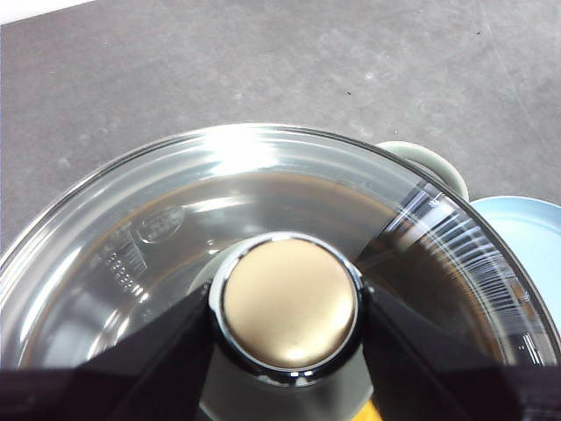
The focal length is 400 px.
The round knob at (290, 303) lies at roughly 10.5 centimetres from the camera.
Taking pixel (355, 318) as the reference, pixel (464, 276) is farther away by 8.3 centimetres.
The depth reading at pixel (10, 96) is 40.1 centimetres.
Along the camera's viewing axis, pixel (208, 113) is 40.9 centimetres out.
